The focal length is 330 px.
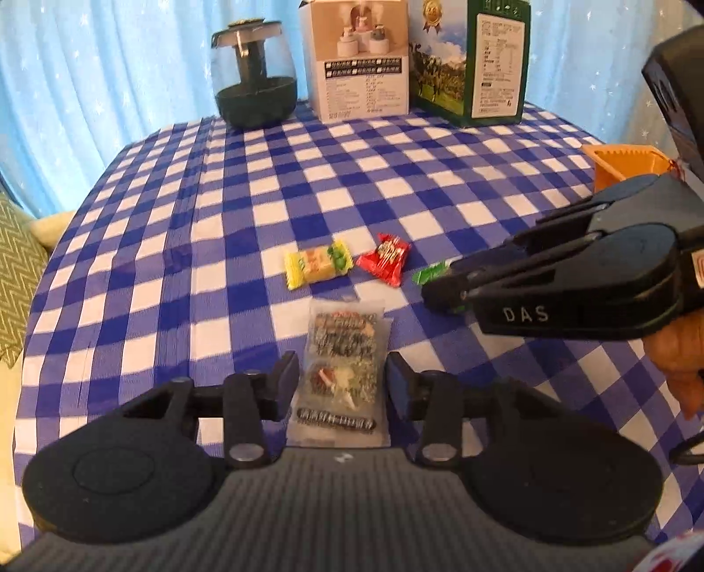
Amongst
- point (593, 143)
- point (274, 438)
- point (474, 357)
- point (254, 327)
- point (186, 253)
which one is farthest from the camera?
point (593, 143)

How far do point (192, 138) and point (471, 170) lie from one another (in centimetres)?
41.1

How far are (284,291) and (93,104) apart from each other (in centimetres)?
86.3

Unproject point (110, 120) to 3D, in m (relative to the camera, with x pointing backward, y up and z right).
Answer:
(-0.643, 0.423, -0.624)

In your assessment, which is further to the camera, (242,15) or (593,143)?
(242,15)

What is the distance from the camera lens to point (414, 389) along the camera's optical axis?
0.10 m

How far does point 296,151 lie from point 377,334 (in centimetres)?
28.3

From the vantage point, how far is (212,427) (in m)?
0.15

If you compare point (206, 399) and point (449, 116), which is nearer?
point (206, 399)

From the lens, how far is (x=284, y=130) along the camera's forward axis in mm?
421

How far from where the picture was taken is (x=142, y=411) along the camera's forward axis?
7.2cm

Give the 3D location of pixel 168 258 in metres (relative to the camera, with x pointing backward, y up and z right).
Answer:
(-0.247, 0.016, -0.145)

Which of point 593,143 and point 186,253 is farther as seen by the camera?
point 593,143

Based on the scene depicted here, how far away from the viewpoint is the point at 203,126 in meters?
0.49

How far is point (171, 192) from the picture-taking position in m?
0.33

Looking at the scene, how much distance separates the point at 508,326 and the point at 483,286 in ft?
0.07

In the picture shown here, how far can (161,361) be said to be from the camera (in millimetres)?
182

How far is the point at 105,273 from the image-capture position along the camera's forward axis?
0.24 meters

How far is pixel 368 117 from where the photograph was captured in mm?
437

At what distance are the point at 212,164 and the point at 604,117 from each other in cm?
105.8

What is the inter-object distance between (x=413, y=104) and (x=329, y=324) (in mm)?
462

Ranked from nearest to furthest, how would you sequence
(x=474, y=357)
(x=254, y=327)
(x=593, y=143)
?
(x=474, y=357)
(x=254, y=327)
(x=593, y=143)

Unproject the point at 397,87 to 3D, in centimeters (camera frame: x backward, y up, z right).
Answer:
(-41.7, 27.7, 8.0)
